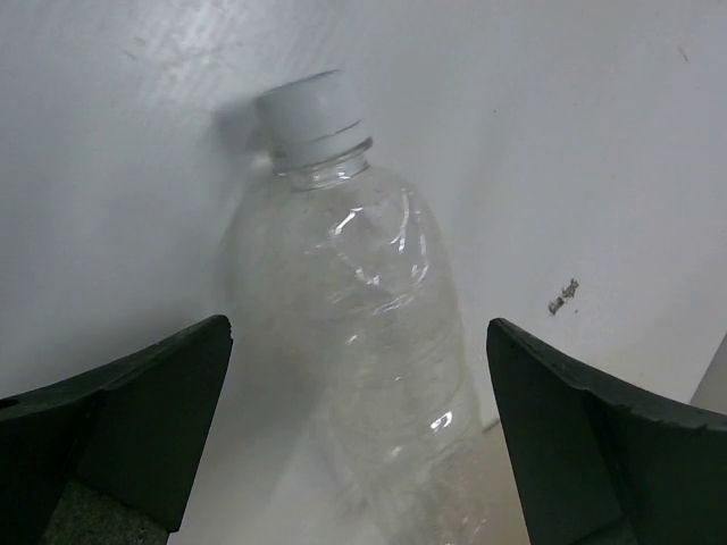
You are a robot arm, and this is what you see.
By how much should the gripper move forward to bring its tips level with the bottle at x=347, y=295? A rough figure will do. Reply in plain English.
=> Counting only the direction the gripper points, the bottle at x=347, y=295 is ahead of the jaw tips by 36 millimeters.
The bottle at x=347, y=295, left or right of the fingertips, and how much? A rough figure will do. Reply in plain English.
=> Measured left/right from the fingertips, the bottle at x=347, y=295 sits 6 millimeters left.
